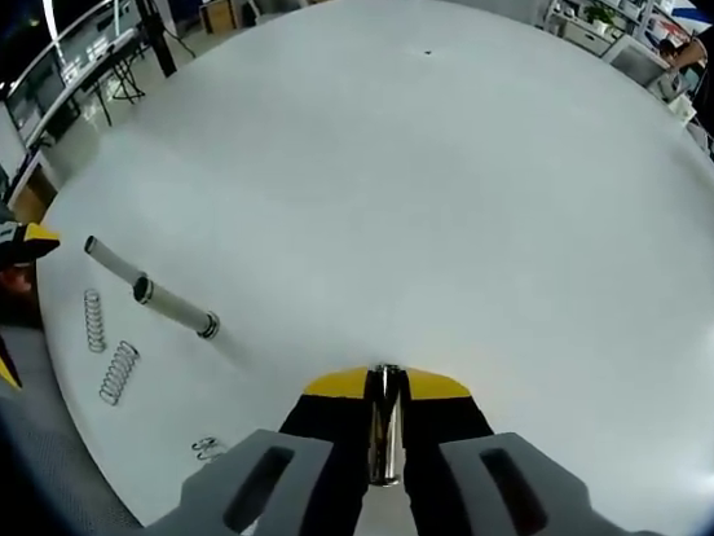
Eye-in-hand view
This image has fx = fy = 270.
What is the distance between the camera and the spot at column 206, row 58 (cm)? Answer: roughly 37.9 cm
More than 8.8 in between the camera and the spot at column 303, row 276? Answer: no
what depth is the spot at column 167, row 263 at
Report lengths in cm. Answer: roughly 16.3 cm
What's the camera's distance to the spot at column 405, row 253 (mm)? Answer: roughly 153 mm
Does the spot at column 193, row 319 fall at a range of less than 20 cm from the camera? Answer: yes
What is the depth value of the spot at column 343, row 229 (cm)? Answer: roughly 16.3 cm
